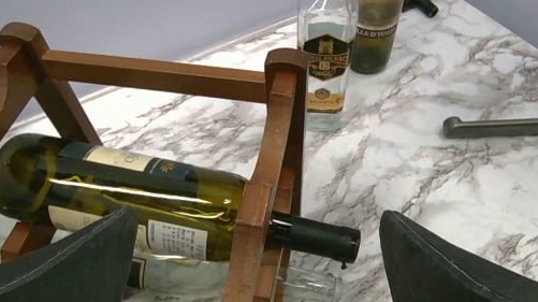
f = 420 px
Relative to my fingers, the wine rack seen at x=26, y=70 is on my left.
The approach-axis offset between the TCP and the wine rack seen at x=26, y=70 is 0.179 m.
